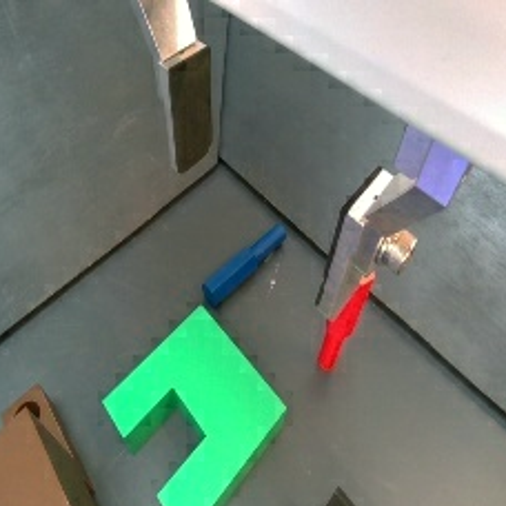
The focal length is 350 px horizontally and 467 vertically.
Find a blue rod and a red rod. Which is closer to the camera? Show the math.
Blue rod: at (245, 267), depth ≈ 34.2 cm
Red rod: at (345, 322), depth ≈ 25.8 cm
Comparison: 25.8 < 34.2
Closer: red rod
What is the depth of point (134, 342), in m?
0.321
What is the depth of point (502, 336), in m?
0.288
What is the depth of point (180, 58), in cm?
14.7
